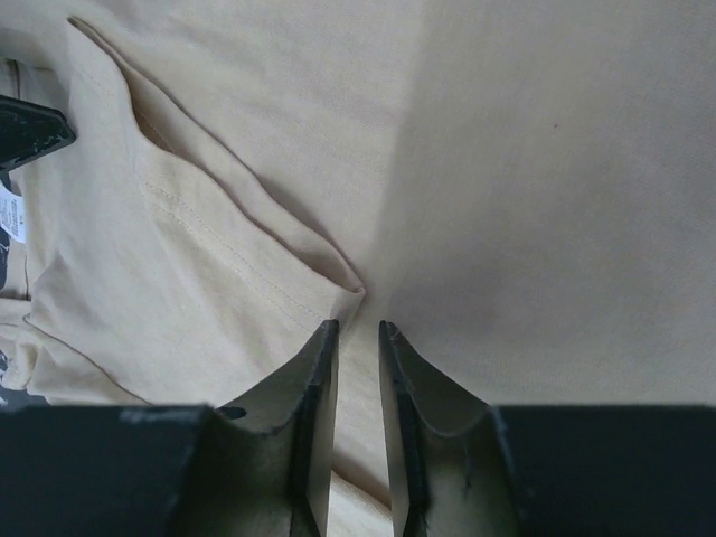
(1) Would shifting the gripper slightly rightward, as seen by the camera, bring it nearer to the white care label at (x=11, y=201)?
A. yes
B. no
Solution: B
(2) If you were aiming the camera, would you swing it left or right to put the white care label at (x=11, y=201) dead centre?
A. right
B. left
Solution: B
